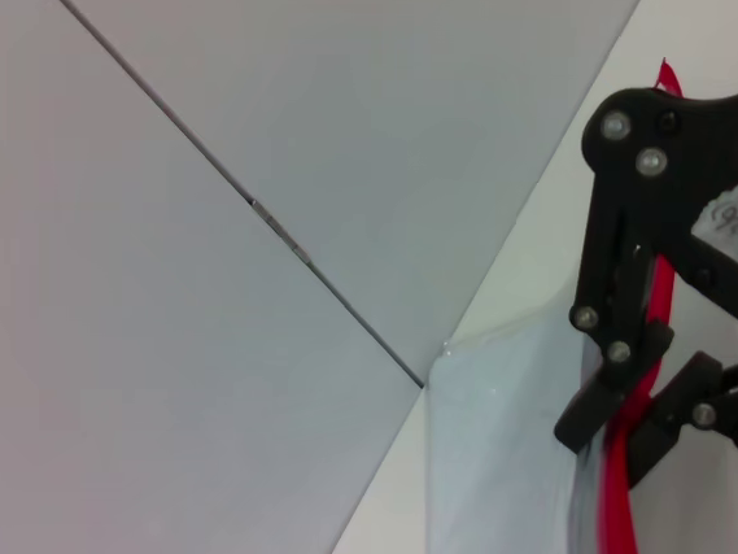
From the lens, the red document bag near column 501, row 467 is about 41.4 cm away.
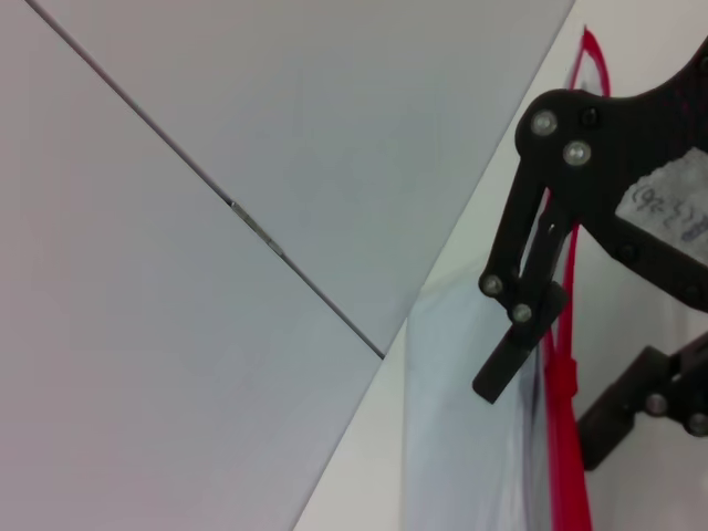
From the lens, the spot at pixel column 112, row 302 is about 34.1 cm away.
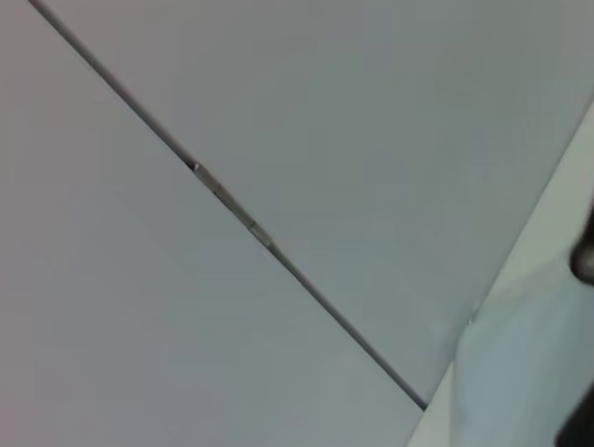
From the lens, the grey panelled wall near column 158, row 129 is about 37.9 cm away.
